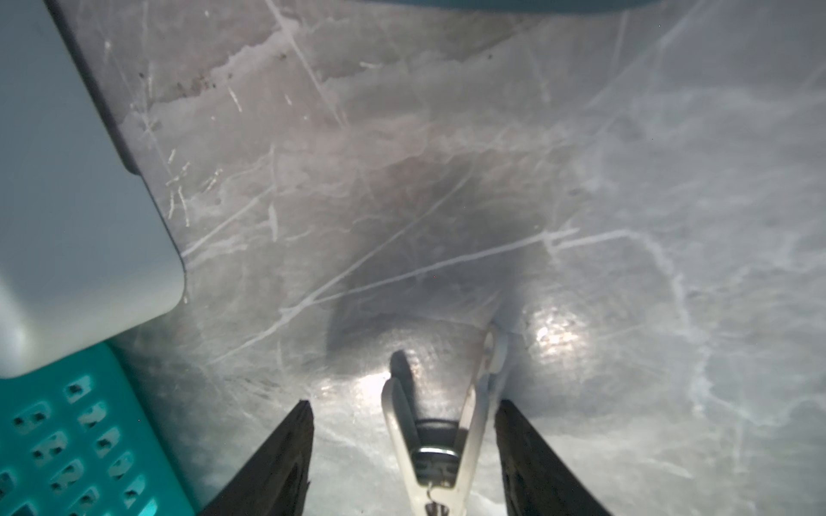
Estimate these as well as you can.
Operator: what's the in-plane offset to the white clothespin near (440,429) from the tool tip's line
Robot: Right by 1.2 cm / down by 1.3 cm.
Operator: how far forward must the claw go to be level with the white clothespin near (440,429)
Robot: 0.5 cm.
